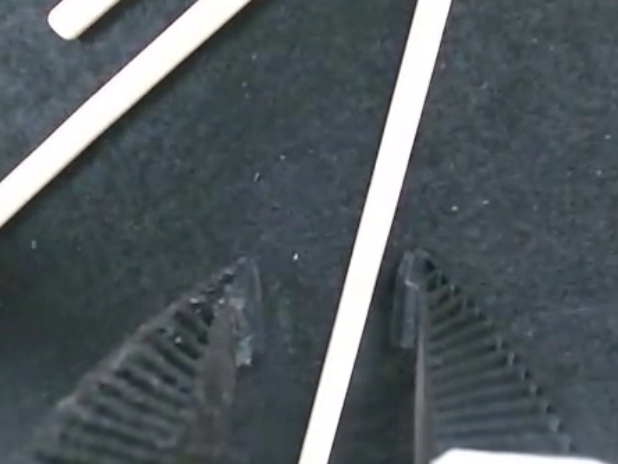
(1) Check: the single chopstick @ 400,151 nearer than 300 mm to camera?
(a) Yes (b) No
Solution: a
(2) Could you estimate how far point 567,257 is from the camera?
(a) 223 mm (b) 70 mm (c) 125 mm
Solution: c
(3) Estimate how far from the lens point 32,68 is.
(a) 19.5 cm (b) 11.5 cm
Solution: b
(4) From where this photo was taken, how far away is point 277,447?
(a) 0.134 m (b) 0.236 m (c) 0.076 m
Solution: a
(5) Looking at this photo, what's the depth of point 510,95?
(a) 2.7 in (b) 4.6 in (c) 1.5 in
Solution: b
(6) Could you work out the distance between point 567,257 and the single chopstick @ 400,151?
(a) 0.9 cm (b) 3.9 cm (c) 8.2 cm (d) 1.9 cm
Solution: b
